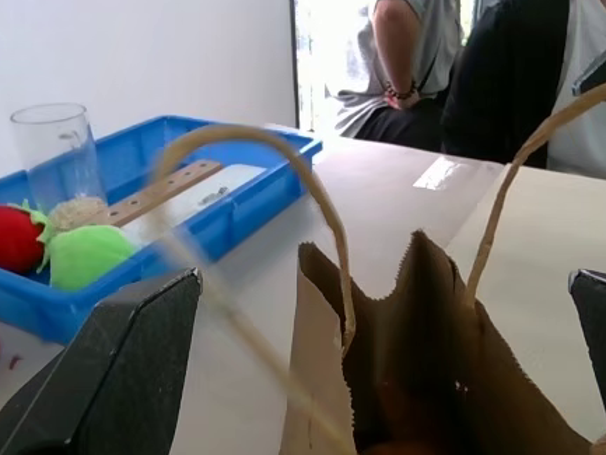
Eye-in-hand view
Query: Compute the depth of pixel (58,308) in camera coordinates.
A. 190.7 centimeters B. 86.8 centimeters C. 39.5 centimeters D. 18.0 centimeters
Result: C. 39.5 centimeters
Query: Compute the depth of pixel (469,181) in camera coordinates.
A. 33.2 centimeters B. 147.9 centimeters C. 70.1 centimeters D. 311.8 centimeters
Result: C. 70.1 centimeters
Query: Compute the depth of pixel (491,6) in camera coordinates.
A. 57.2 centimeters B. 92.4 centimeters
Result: B. 92.4 centimeters
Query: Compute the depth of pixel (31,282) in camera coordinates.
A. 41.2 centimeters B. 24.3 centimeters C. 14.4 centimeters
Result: A. 41.2 centimeters
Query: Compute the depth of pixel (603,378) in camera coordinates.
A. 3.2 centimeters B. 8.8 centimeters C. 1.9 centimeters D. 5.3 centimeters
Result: B. 8.8 centimeters
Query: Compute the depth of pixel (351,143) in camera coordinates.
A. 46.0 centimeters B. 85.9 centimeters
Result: B. 85.9 centimeters
